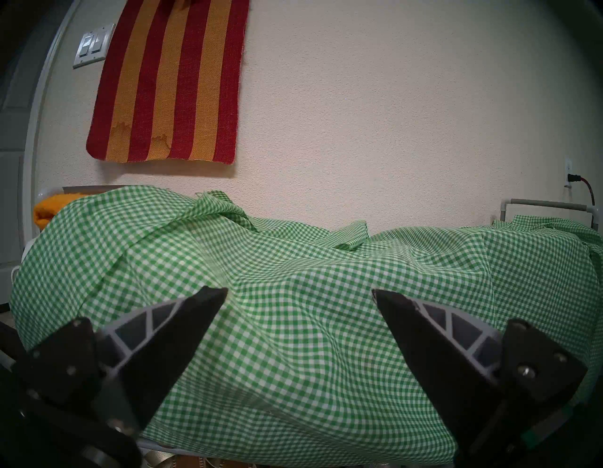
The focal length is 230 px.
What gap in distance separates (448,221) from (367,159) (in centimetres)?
27.1

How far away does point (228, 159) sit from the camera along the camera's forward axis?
0.47m

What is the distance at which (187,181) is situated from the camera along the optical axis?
19.18 inches

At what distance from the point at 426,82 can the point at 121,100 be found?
0.73 meters

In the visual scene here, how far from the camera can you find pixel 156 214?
173 millimetres

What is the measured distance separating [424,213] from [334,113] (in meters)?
0.32

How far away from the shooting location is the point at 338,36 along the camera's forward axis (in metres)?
0.47

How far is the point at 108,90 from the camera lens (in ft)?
1.39

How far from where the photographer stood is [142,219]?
16.5 cm

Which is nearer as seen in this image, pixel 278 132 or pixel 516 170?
pixel 278 132

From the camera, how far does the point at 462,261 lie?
190mm

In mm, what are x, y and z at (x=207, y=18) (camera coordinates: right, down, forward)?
(-214, -494, 434)

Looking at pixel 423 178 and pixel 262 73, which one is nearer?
pixel 262 73

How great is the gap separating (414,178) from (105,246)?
0.59 meters

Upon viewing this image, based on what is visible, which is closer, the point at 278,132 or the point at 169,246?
the point at 169,246

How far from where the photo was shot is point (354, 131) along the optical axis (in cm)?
50.9

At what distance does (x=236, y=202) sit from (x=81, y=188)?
386 mm

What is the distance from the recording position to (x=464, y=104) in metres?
0.53

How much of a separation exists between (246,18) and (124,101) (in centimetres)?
33.5

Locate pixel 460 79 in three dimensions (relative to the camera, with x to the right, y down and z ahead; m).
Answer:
(0.428, -0.410, 0.518)

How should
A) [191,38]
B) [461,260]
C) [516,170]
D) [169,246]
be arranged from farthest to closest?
[516,170], [191,38], [461,260], [169,246]

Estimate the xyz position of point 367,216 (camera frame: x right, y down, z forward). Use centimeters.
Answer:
(16.1, -3.8, 53.7)

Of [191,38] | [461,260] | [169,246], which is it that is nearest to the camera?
[169,246]
